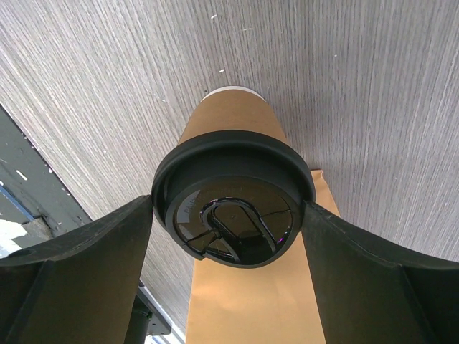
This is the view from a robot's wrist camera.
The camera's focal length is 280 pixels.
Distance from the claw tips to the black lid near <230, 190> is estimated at 2.1 cm.
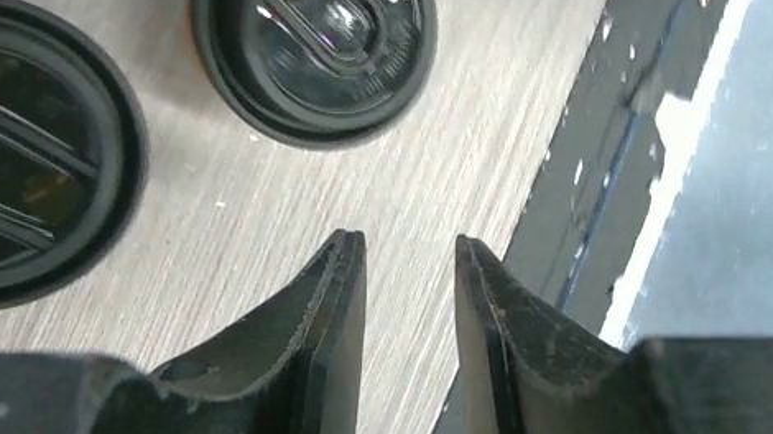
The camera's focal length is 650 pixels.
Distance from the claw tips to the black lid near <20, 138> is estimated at 11.1 cm.
